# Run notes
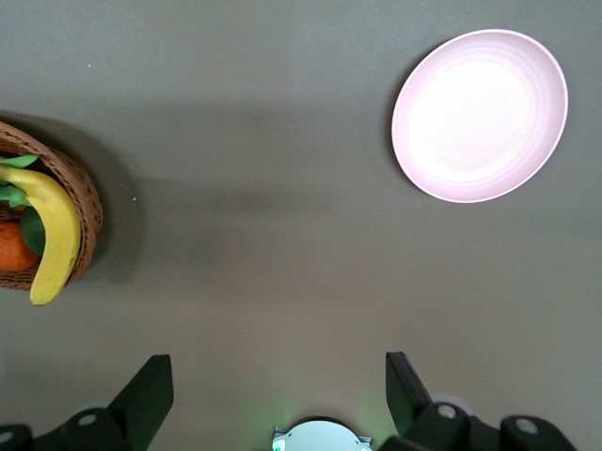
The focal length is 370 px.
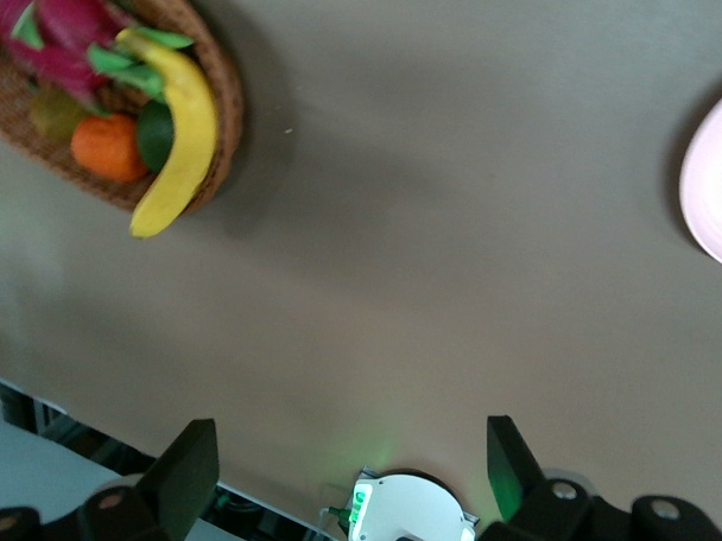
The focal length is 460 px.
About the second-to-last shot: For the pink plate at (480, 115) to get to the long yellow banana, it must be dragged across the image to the left.
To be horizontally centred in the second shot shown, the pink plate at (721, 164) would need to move left.
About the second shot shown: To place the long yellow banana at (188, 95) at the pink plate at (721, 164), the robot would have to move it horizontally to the right in the image.
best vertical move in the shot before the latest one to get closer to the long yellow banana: up
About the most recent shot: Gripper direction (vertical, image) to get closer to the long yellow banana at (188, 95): up.
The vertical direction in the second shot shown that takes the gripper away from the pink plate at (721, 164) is down.
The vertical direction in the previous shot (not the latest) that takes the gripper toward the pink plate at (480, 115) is up.
